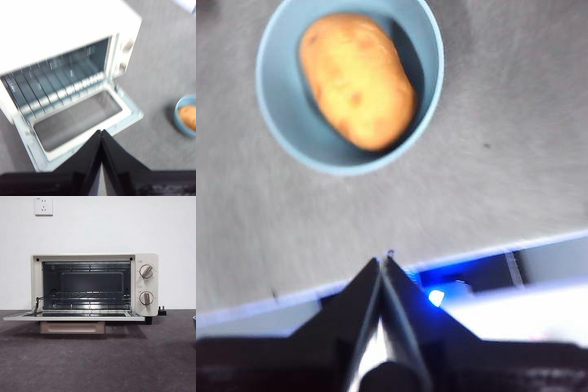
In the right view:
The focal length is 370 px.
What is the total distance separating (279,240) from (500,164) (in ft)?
0.604

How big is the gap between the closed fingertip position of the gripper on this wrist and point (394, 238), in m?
0.145

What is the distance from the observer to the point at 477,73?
0.256m

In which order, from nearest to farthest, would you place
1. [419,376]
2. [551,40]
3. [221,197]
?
[419,376] → [551,40] → [221,197]

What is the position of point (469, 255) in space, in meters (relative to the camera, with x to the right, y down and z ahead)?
(0.055, 0.043, 0.265)

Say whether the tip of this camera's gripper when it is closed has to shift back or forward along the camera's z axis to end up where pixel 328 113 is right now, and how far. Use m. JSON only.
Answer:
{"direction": "forward", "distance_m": 0.097}

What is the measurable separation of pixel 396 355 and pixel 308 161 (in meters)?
0.155

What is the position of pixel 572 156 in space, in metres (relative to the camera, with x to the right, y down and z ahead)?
(0.117, -0.026, 0.244)

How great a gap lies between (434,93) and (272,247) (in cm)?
18.8

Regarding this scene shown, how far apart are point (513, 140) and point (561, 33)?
74 millimetres

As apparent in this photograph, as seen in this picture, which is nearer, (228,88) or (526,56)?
(526,56)

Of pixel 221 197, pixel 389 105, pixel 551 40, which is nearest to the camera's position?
pixel 389 105

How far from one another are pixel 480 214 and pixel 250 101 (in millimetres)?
205

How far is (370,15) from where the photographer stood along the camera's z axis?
0.252 m

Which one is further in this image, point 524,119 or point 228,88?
point 228,88

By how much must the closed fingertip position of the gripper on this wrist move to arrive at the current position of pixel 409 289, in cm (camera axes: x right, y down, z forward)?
(0.8, 0.1, -3.0)

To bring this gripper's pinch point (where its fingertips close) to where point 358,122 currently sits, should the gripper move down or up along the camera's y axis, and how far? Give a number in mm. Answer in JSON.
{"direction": "up", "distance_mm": 70}

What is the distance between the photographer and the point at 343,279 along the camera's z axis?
0.292 m

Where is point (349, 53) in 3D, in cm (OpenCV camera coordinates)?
(-2.5, -8.4, 21.8)

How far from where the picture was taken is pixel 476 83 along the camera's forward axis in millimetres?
256

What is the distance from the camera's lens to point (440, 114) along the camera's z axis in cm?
26.4

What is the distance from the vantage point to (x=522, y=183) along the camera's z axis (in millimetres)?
252

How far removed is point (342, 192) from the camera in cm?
28.7

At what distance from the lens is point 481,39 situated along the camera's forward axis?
0.832 feet

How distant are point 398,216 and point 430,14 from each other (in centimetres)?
13.8

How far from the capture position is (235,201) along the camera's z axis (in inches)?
12.27

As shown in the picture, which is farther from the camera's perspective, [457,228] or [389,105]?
[457,228]
